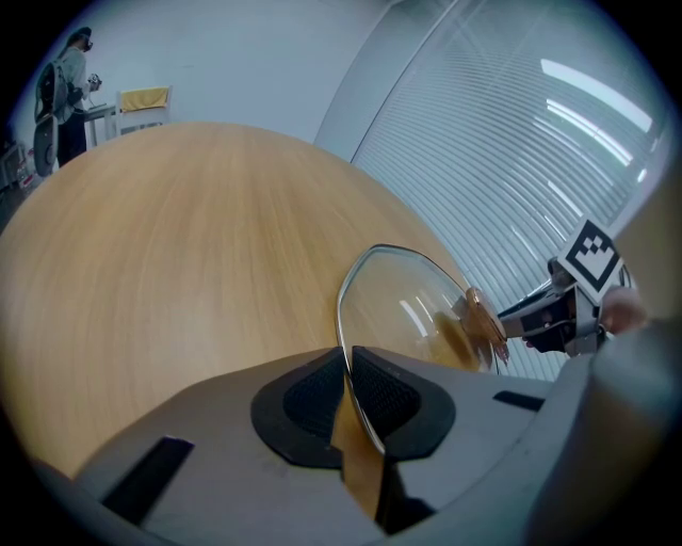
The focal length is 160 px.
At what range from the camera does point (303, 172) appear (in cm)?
31.0

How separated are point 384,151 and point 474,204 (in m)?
0.52

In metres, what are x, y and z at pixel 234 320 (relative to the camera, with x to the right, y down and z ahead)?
(-0.080, 0.037, 0.104)

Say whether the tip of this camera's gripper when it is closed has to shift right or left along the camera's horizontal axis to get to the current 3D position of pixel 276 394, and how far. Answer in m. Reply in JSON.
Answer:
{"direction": "left", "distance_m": 0.036}

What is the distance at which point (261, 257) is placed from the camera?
146 mm

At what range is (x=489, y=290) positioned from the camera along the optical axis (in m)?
0.34

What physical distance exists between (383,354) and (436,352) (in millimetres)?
127

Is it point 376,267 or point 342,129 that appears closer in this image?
point 376,267

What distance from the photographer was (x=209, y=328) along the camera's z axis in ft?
0.30

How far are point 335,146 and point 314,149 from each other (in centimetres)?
78.6

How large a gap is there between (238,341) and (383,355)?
0.10 meters

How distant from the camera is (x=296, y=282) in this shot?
14.9 centimetres

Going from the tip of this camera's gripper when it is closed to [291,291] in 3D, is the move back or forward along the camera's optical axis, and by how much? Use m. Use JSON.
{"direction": "forward", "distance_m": 0.030}

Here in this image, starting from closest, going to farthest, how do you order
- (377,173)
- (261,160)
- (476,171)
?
(261,160), (476,171), (377,173)

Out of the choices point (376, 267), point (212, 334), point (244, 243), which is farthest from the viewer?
point (376, 267)

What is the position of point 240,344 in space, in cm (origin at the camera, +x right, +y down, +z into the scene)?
(-7.2, 5.3, 9.6)

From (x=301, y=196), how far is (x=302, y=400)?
0.849 ft

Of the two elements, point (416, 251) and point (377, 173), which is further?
point (377, 173)

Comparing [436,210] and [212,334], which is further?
[436,210]

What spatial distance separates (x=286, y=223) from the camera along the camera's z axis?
0.19m

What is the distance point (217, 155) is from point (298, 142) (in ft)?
1.17

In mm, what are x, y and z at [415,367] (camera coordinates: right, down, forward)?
(39, 53, 76)

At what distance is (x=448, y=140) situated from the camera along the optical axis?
15.59 inches

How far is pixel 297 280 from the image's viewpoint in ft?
0.49

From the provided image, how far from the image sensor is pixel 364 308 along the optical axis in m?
0.16

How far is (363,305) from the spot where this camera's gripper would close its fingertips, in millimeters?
60

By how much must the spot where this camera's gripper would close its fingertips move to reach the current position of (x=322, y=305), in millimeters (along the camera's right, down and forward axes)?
(-27, -21, 36)
